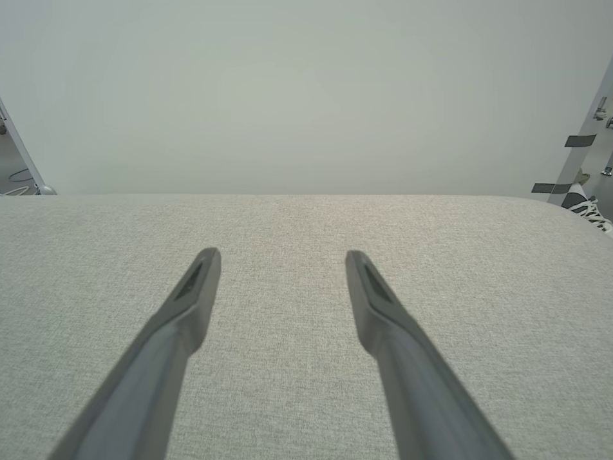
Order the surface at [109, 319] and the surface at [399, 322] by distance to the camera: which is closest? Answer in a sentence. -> For the surface at [109, 319] versus the surface at [399, 322], closer to the camera is the surface at [399, 322].
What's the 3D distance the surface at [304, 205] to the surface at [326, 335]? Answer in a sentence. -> distance from the surface at [304, 205] to the surface at [326, 335] is roughly 223 mm
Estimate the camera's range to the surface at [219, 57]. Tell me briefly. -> The surface at [219, 57] sits 555 mm from the camera.
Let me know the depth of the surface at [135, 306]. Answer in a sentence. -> In camera coordinates, the surface at [135, 306] has a depth of 273 mm.
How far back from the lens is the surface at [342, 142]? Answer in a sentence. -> In camera coordinates, the surface at [342, 142] has a depth of 628 mm.
